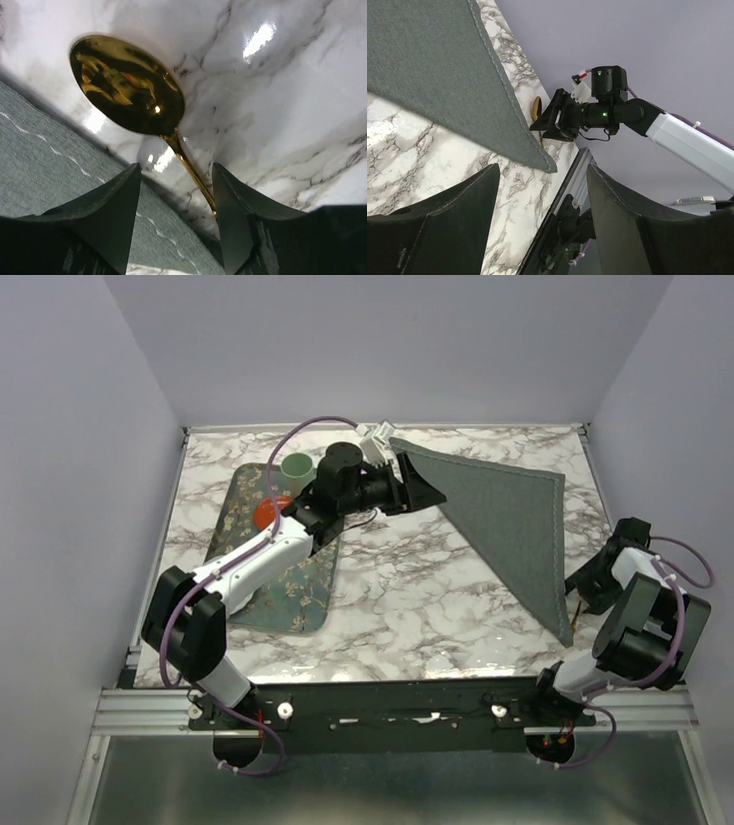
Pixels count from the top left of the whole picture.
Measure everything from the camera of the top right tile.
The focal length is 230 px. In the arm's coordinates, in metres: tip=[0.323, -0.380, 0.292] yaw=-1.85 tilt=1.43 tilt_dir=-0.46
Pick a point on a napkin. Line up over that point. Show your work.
Napkin: pixel (435, 75)
Where the gripper would land: (391, 209)
Offset right in the image ≈ 0.001 m
Offset up in the image ≈ 0.232 m
Image right, in the arm's axes = (cos(yaw), sin(yaw)) = (cos(-1.85), sin(-1.85)) = (-0.276, -0.961)
Image up, in the arm's axes = (-sin(yaw), cos(yaw)) = (0.961, -0.276)
Move = offset right · image right + offset up · image up = 0.001 · (-0.276, -0.961) + 0.232 · (0.961, -0.276) = (0.223, -0.065) m
Target = tip + move = (0.323, -0.380) + (0.223, -0.065) = (0.546, -0.445) m
Length of the move = √(0.223² + (-0.065)²) = 0.232 m
Already lined up (within 0.02 m)? 0.232 ≥ 0.02, so no
